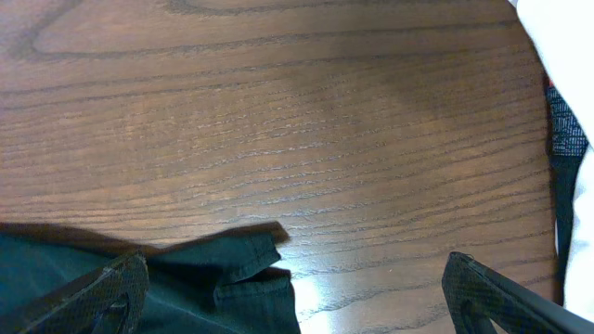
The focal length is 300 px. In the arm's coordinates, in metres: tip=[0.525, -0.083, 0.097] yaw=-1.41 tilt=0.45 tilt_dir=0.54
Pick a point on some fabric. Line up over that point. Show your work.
Fabric: at (558, 22)
Going straight down, the gripper lands at: (322, 216)
Gap right in the picture ≈ 0.121 m
Gap up in the picture ≈ 0.107 m
Picture right, in the arm's axes = (cos(yaw), sin(yaw)) = (cos(-1.41), sin(-1.41)) = (0.160, -0.987)
Picture up, in the arm's axes = (-sin(yaw), cos(yaw)) = (0.987, 0.160)
Move = gap right × picture right + gap up × picture up = 0.121 × (0.160, -0.987) + 0.107 × (0.987, 0.160) = (0.125, -0.102) m
Target = tip + move = (0.525, -0.083) + (0.125, -0.102) = (0.650, -0.185) m
Length of the move = √(0.125² + (-0.102)²) = 0.161 m
Lined up to begin with (within 0.02 m)? 0.161 ≥ 0.02, so no
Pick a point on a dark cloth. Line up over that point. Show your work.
Dark cloth: at (217, 292)
Going straight down, the gripper lands at: (322, 216)
Gap right in the picture ≈ -0.073 m
Gap up in the picture ≈ -0.058 m
Picture right, in the arm's axes = (cos(yaw), sin(yaw)) = (cos(-1.41), sin(-1.41)) = (0.160, -0.987)
Picture up, in the arm's axes = (-sin(yaw), cos(yaw)) = (0.987, 0.160)
Move = gap right × picture right + gap up × picture up = -0.073 × (0.160, -0.987) + (-0.058) × (0.987, 0.160) = (-0.069, 0.063) m
Target = tip + move = (0.525, -0.083) + (-0.069, 0.063) = (0.456, -0.020) m
Length of the move = √((-0.069)² + 0.063²) = 0.093 m
Lined up to begin with (within 0.02 m)? 0.093 ≥ 0.02, so no
